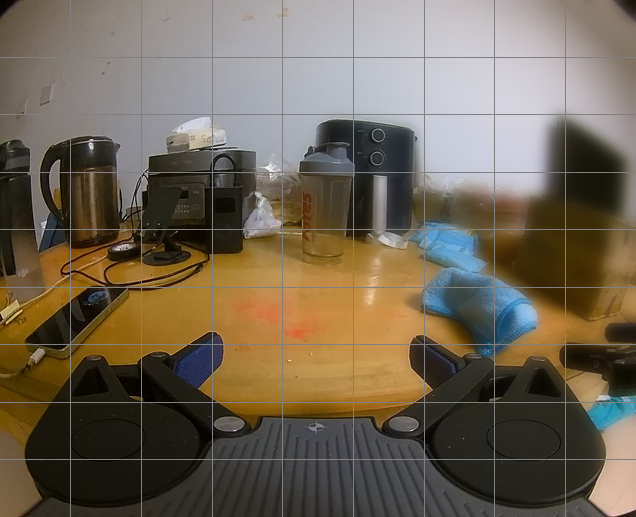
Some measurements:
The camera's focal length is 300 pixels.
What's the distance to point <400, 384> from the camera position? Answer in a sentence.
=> It's roughly 0.230 meters from the lens.
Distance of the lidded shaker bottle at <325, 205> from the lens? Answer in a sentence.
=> I'd estimate 0.482 meters.
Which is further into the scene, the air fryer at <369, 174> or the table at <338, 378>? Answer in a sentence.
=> The air fryer is farther.
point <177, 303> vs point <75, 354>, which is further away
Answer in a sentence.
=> That's point <177, 303>.
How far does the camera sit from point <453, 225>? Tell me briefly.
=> 0.715 meters, roughly.
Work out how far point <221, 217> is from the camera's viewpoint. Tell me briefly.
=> Depth: 0.530 meters.
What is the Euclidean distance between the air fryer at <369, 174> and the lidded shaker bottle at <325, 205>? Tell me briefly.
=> Close to 0.245 meters.
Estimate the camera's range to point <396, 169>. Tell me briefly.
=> Somewhere near 0.683 meters.
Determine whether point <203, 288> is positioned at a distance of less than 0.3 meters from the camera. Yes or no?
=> No.
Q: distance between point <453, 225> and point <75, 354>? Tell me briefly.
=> Straight line: 0.809 meters.
